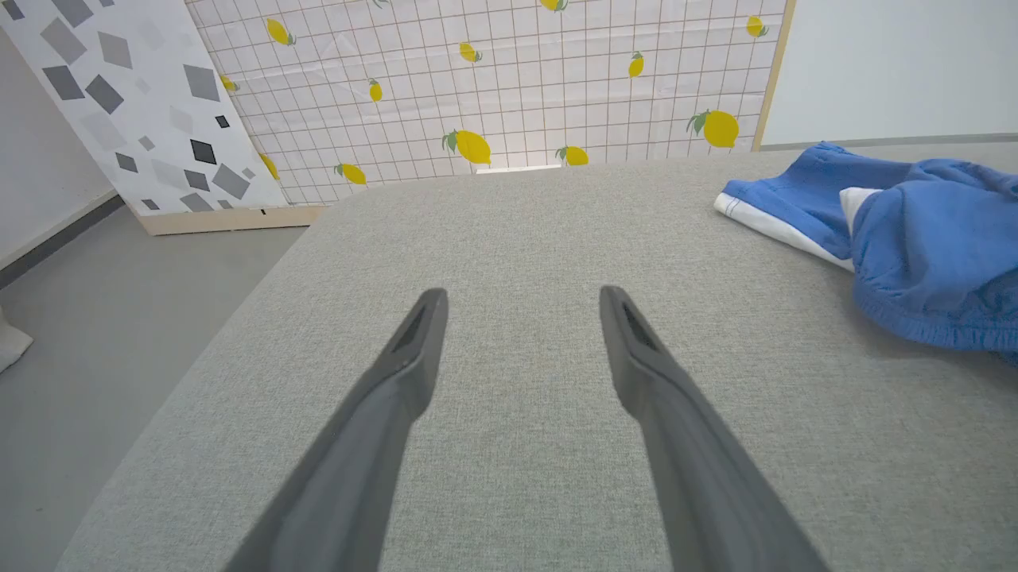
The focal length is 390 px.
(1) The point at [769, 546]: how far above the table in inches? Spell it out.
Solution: six inches
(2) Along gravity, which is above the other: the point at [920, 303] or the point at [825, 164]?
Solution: the point at [920, 303]
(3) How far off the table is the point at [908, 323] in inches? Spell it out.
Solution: one inch
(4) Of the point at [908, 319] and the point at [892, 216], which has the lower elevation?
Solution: the point at [908, 319]
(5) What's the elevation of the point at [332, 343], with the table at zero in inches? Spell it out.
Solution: zero inches
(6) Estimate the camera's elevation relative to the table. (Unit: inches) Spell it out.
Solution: eight inches
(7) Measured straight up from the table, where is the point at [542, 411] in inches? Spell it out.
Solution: zero inches
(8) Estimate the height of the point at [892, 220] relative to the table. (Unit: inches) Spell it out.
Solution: two inches
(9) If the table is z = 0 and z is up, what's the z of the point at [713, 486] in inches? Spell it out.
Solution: six inches
